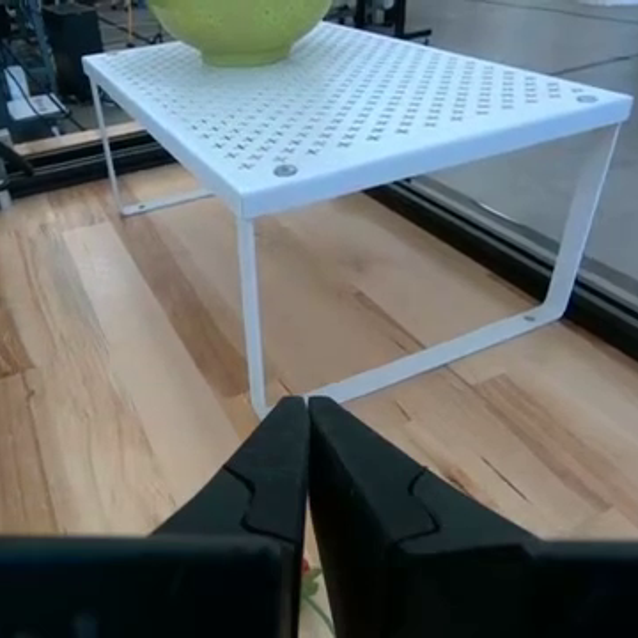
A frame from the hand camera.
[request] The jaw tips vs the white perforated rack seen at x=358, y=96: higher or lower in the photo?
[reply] Lower.
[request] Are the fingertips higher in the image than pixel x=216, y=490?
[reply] Yes.
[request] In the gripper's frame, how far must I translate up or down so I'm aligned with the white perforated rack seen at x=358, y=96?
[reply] Up: 60 mm.
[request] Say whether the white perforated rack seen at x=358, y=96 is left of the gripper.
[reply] No.
